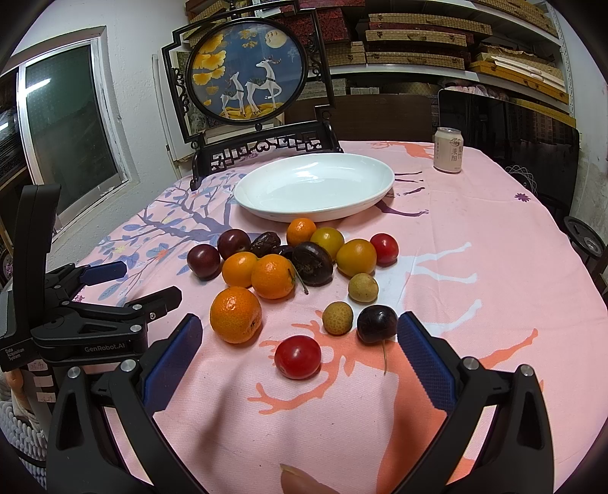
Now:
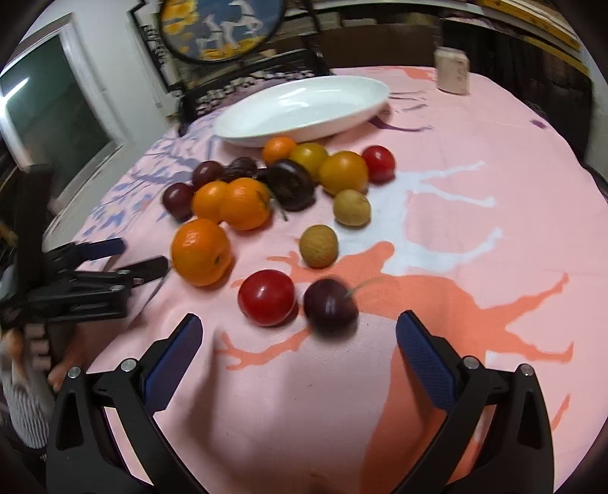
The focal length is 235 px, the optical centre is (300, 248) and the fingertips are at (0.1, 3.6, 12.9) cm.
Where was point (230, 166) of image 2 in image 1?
[257, 239]
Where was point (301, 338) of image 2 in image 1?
[324, 388]
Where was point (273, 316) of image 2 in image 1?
[304, 371]
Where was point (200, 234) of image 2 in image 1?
[240, 300]
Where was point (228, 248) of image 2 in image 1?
[260, 314]
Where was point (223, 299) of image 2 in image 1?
[254, 356]
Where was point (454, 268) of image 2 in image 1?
[441, 335]
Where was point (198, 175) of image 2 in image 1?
[226, 242]
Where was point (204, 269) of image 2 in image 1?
[241, 331]
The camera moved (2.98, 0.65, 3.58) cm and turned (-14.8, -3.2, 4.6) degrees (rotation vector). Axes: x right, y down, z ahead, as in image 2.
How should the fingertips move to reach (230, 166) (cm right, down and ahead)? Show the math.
Same point in image 1: (257, 239)
Lens distortion: too large to triangulate
Depth by eye ≈ 19.6 cm
Right of the camera ≈ -6.3 cm
Down from the camera ≈ -7.4 cm
Offset = (right, down, depth) - fingertips = (-6.3, -7.4, 19.6) - (0.1, 3.6, 12.9) = (-6.4, -11.0, 6.7) cm
Is that point where the fingertips would close? no
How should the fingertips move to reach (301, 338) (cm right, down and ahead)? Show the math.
Same point in image 1: (324, 388)
Lens distortion: too large to triangulate
Depth by eye ≈ 12.0 cm
Right of the camera ≈ 0.0 cm
Down from the camera ≈ 4.8 cm
Offset = (right, down, depth) - fingertips = (0.0, 4.8, 12.0) - (0.1, 3.6, 12.9) = (-0.1, 1.2, -0.9) cm
Is that point where the fingertips would close? yes
